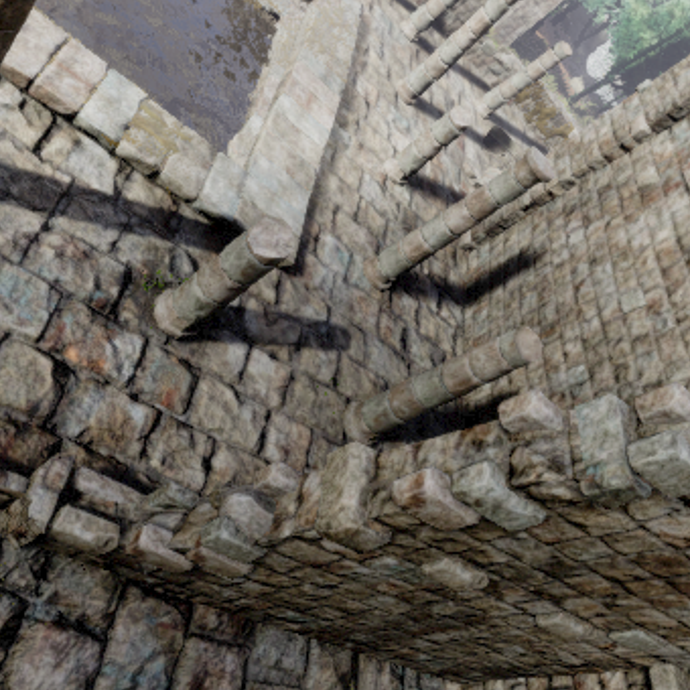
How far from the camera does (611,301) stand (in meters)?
11.5

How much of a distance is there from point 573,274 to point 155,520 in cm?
926

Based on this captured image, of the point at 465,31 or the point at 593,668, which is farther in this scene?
the point at 465,31

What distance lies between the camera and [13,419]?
7.09 meters

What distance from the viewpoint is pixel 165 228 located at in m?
9.53

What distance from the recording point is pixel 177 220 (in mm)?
9758

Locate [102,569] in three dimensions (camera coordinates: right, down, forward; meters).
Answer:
(-2.52, 2.31, 7.14)

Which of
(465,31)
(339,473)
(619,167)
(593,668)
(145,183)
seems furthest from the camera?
(465,31)

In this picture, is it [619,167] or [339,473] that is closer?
[339,473]

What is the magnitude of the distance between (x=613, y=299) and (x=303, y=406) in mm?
5991

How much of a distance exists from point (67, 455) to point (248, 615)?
2.93 m

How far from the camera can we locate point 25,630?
6.46m

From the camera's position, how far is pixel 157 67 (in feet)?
36.9

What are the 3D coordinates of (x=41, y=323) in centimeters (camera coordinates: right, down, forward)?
(-348, -28, 769)

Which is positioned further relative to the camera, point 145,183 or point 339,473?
point 145,183

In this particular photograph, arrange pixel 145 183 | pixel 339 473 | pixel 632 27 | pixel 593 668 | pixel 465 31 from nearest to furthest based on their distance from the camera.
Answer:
pixel 339 473
pixel 593 668
pixel 145 183
pixel 465 31
pixel 632 27

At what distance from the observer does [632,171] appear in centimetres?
1269

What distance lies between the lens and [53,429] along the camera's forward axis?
7342mm

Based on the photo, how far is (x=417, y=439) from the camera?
11.6m

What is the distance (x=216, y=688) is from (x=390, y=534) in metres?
3.29

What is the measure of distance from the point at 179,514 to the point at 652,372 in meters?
7.54

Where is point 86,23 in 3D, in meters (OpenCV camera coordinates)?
(-4.19, -5.29, 10.47)

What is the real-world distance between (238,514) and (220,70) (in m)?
9.44
